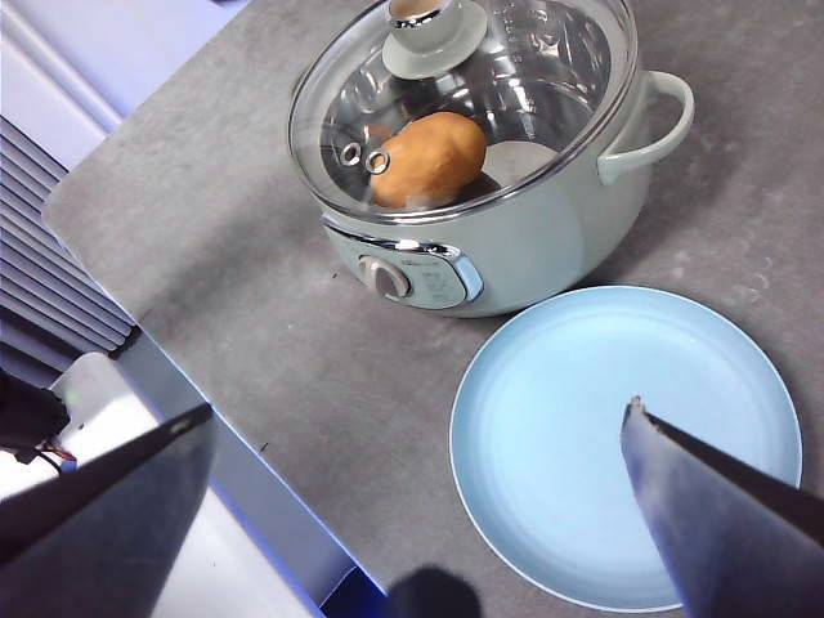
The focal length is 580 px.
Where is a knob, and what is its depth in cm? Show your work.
Pixel: (384, 277)
Edges: (360, 260), (406, 294)
Size in pixels = √((406 - 360)² + (294 - 260)²) = 57 px
Physical size ≈ 3.9 cm
Depth = focal length × physical size / size in pixels = 580 × 3.9 / 57 = 39.7 cm
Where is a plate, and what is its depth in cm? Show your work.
Pixel: (545, 489)
Edges: (500, 556), (731, 323)
Size in pixels = √((731 - 500)² + (556 - 323)²) = 328 px
Physical size ≈ 20.2 cm
Depth = focal length × physical size / size in pixels = 580 × 20.2 / 328 = 35.7 cm
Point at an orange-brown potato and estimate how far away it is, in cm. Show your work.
Pixel: (439, 151)
Edges: (390, 160), (483, 160)
Size in pixels = 483 - 390 = 93 px
Physical size ≈ 6.8 cm
Depth = focal length × physical size / size in pixels = 580 × 6.8 / 93 = 42.4 cm
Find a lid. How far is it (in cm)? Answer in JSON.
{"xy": [536, 71], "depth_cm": 45.1}
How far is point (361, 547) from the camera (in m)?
0.395
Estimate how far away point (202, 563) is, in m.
0.436
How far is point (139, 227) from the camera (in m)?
0.660
